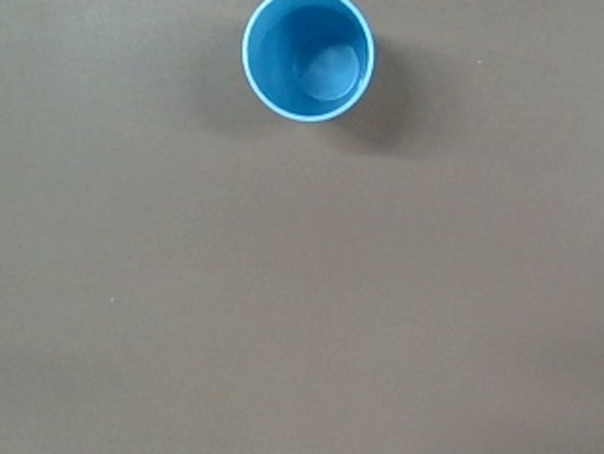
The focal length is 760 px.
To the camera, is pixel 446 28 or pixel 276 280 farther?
pixel 276 280

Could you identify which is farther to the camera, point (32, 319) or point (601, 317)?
point (32, 319)

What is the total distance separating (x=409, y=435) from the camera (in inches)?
23.81

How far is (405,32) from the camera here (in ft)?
1.844

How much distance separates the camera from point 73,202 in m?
0.615

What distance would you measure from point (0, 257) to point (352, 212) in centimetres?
27.9

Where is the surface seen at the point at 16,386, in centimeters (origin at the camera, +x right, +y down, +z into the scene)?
(-23.1, 13.2, 64.5)

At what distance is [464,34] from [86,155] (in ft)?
0.975

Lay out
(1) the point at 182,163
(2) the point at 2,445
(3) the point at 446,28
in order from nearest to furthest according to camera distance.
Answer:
(3) the point at 446,28, (1) the point at 182,163, (2) the point at 2,445

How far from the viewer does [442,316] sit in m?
0.587

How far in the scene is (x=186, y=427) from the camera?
0.630m

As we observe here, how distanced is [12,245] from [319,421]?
278 mm

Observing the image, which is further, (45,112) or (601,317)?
(45,112)

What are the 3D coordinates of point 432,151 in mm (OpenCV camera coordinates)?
(100, -56, 571)

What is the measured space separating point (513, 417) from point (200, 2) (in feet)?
1.307

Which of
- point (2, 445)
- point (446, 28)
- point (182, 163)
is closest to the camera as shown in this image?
point (446, 28)

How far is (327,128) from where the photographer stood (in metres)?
0.580

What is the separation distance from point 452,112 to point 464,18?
67 mm

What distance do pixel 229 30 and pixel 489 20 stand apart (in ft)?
0.622

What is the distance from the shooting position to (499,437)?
0.594 m

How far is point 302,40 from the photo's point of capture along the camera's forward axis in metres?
0.561

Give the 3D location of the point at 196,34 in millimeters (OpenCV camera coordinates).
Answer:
(-74, -139, 584)

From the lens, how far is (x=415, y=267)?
1.918 ft
